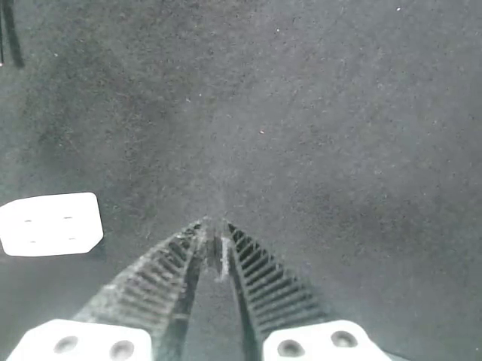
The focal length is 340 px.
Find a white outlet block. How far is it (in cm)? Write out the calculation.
Position in the image: (49, 222)
Opposite edges: (48, 195), (53, 255)
Apparent span = sqrt((53 - 48)**2 + (255 - 195)**2) = 60 px
Real span ~ 3.7 cm
Depth = focal length * real span / apparent span = 340 * 3.7 / 60 = 21.0 cm
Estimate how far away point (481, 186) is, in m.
0.19
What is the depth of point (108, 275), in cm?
21.0
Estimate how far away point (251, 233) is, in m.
0.20
